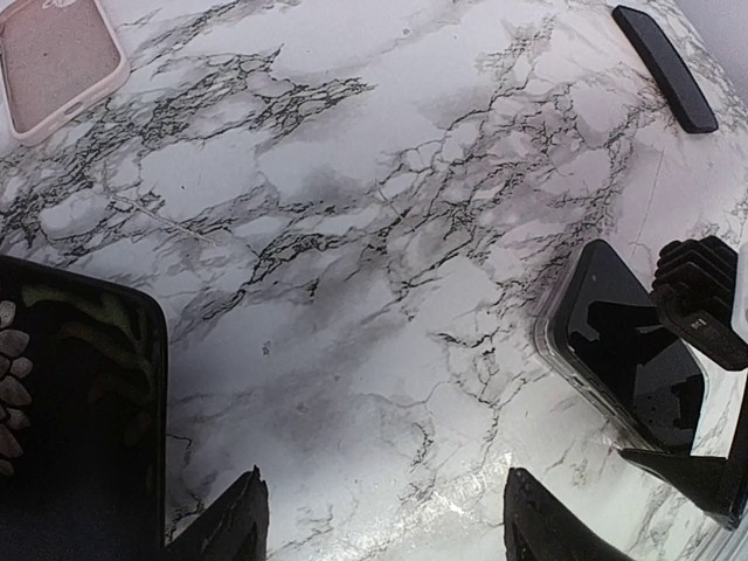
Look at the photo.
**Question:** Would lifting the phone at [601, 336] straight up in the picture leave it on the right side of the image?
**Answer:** yes

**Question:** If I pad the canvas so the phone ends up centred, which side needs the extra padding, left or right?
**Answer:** right

